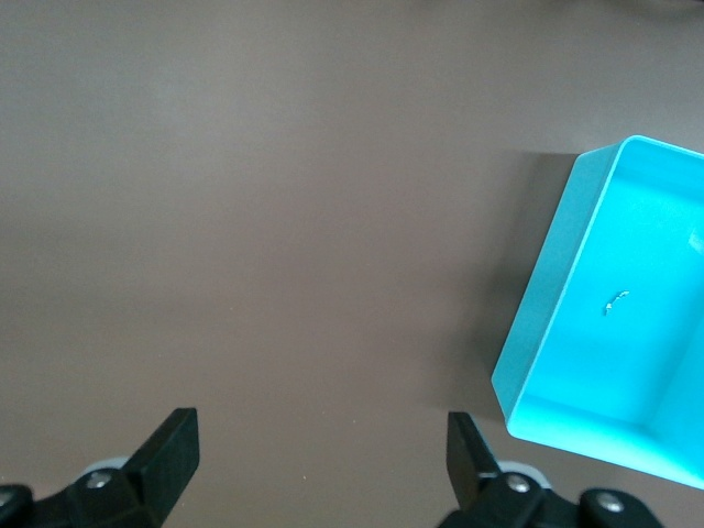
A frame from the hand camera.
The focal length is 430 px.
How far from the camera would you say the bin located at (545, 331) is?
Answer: The camera is 43.8 centimetres from the bin located at (545, 331).
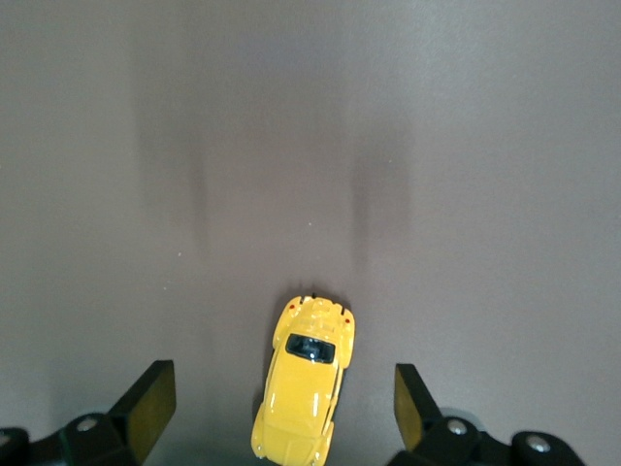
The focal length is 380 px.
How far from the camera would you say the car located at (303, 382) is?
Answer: The camera is 20.3 centimetres from the car located at (303, 382).
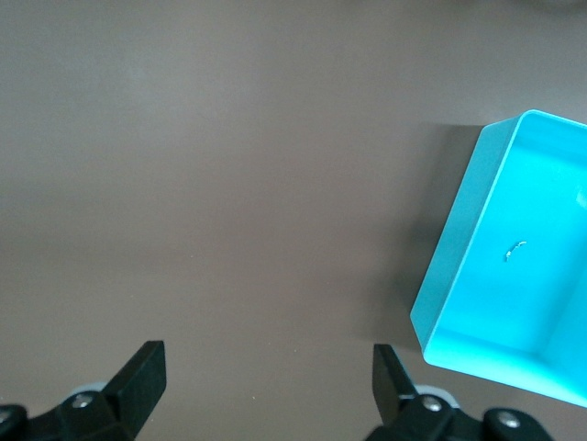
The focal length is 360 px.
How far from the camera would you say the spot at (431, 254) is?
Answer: The camera is 52.4 centimetres from the spot at (431, 254).
